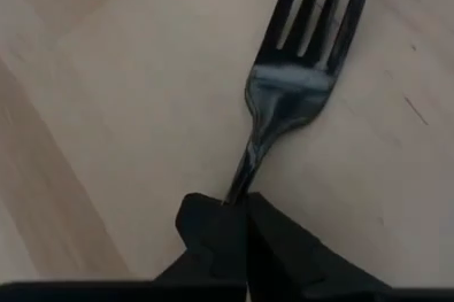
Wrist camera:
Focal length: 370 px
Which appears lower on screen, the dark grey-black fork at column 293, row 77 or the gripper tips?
In the image, the gripper tips appear lower than the dark grey-black fork at column 293, row 77.
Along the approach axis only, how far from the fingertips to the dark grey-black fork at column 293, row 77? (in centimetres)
Something like 1.1 centimetres.
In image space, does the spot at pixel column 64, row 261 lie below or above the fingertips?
In the image, the spot at pixel column 64, row 261 is below the fingertips.
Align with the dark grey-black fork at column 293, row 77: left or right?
Right, I think.
